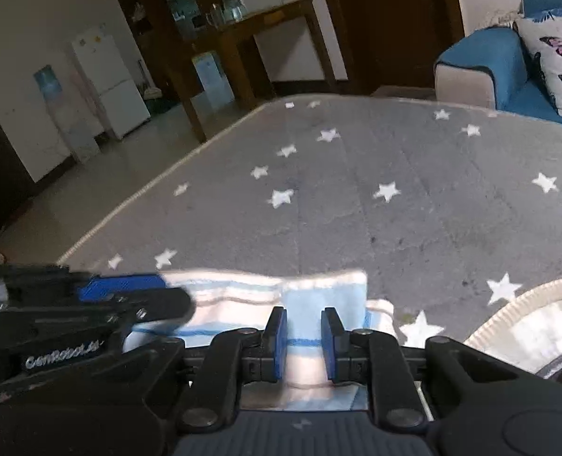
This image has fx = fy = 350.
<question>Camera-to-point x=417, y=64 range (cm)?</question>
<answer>185.6 cm</answer>
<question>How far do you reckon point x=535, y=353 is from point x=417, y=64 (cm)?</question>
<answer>214.4 cm</answer>
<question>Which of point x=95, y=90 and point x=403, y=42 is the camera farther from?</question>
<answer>point x=95, y=90</answer>
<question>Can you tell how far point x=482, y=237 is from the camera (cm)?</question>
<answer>20.7 cm</answer>
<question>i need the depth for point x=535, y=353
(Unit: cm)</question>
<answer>13.8 cm</answer>
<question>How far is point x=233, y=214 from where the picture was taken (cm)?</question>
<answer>32.5 cm</answer>
